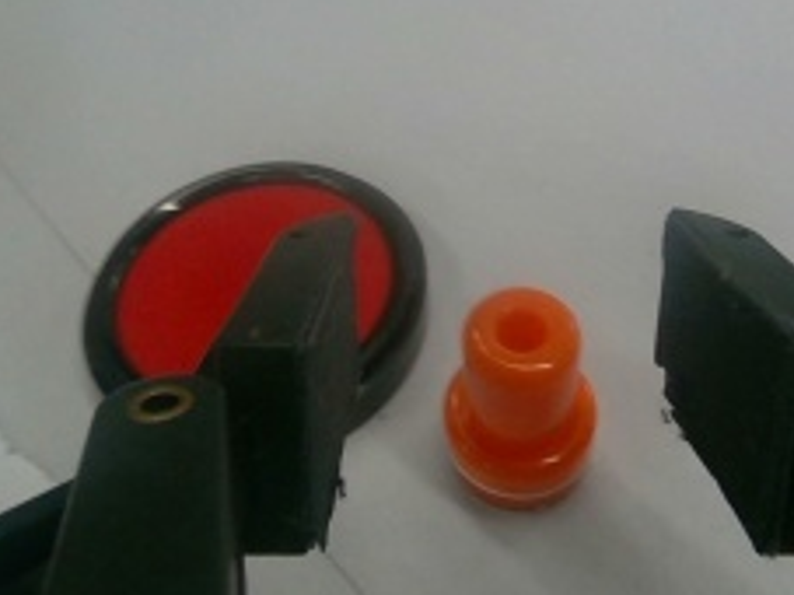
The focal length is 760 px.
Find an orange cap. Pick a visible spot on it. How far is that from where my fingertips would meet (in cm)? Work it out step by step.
Where the fingertips would meet: at (503, 274), depth ≈ 11.2 cm
Orange cap: at (519, 400), depth ≈ 11.3 cm
Forward = object depth - fingertip depth = 11.3 - 11.2 = 0.1 cm
Right of the fingertips ≈ 0.3 cm
Down from the fingertips ≈ 1.9 cm
Total distance = √(forward² + right² + down²) = √(0.1² + 0.3² + 1.9²) = 1.9 cm
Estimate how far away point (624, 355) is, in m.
0.150
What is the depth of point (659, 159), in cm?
18.6
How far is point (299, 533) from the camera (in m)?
0.074
